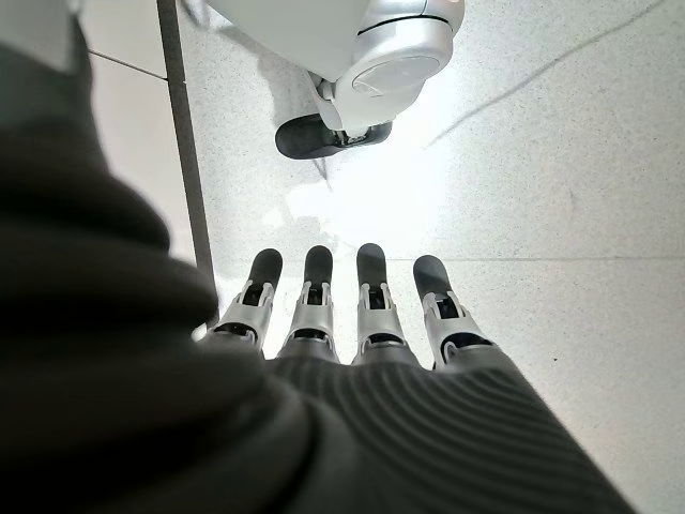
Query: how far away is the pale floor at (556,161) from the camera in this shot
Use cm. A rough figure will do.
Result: Approximately 50 cm.
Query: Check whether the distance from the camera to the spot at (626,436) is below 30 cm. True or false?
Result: False
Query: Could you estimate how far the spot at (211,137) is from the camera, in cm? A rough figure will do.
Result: Maybe 54 cm.
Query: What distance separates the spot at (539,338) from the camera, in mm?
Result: It's roughly 572 mm from the lens.
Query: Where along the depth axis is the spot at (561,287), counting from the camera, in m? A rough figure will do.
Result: The camera is 0.55 m from the spot at (561,287).
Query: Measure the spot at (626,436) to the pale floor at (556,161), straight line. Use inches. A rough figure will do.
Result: 22 in or so.
